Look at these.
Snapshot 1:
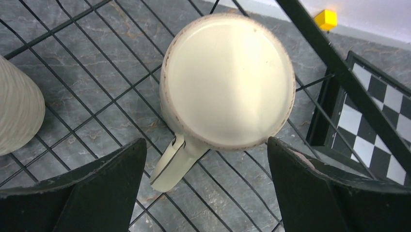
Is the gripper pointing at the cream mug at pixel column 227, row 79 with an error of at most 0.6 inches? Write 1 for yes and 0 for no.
0
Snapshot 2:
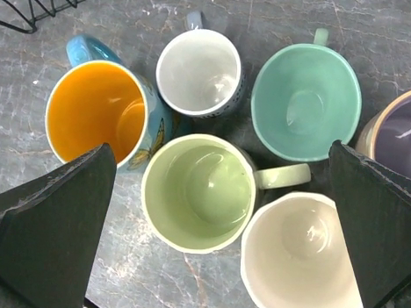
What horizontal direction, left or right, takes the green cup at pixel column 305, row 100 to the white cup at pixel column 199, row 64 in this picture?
left
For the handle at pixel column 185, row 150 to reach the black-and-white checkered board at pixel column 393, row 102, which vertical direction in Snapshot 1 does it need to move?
up
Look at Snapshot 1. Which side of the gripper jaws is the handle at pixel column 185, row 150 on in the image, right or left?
left
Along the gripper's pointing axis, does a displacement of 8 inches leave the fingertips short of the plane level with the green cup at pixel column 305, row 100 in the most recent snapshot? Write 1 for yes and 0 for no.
0
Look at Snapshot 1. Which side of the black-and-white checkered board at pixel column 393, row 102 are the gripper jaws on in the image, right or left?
left
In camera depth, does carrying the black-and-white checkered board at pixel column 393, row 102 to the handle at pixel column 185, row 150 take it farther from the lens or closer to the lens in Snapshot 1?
closer
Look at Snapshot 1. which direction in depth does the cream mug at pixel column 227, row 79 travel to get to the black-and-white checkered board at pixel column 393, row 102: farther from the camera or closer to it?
farther
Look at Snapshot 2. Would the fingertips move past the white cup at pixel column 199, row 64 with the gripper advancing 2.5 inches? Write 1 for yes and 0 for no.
0
